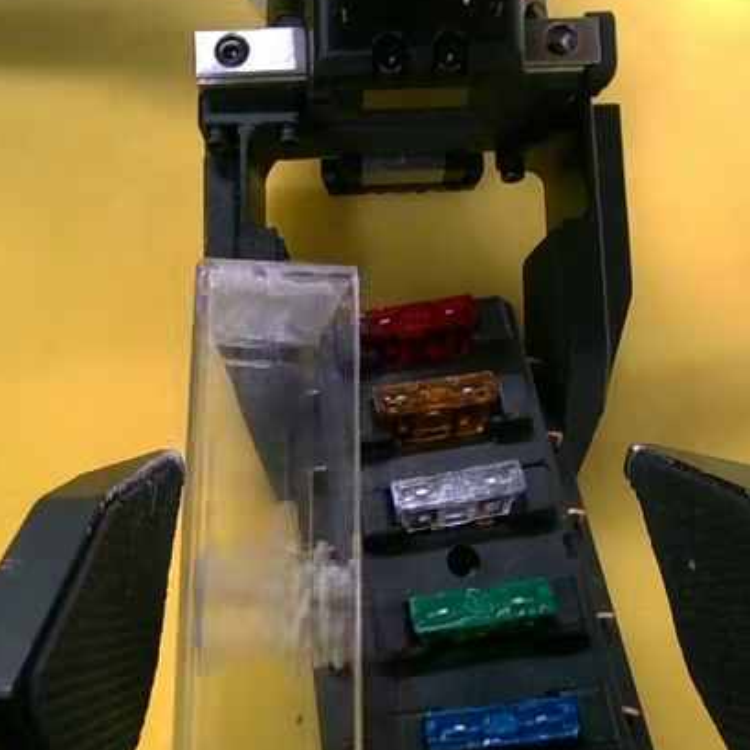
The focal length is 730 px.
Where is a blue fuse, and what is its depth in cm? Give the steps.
Location: (549, 719)
Edge pixels: (426, 734), (577, 717)
Size in pixels = √((577 − 426)² + (734 − 717)²) = 152 px
Actual size ≈ 2.0 cm
Depth = focal length × actual size ÷ size in pixels = 730 × 2.0 ÷ 152 = 9.6 cm
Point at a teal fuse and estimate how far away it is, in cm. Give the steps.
Location: (459, 615)
Edge pixels: (412, 622), (555, 601)
Size in pixels = √((555 − 412)² + (622 − 601)²) = 145 px
Actual size ≈ 2.0 cm
Depth = focal length × actual size ÷ size in pixels = 730 × 2.0 ÷ 145 = 10.1 cm
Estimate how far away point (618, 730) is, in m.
0.094
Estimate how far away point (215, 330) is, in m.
0.110
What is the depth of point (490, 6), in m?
0.116
